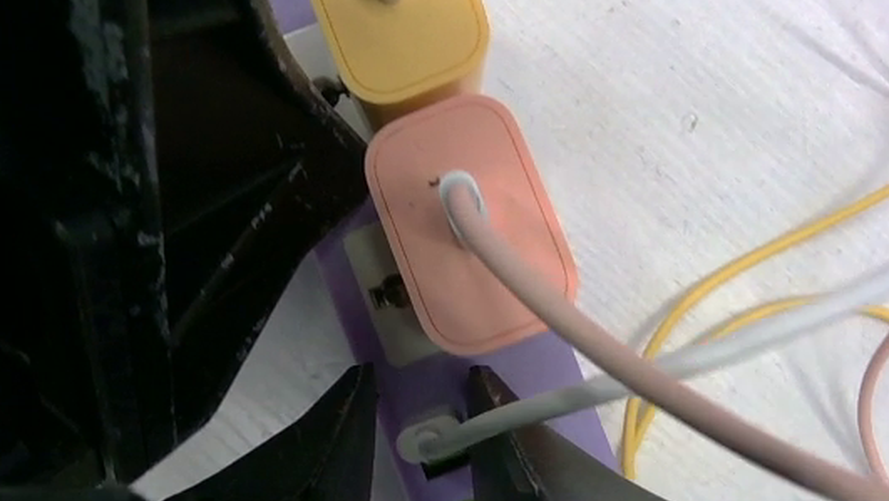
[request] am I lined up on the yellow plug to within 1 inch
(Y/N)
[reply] N
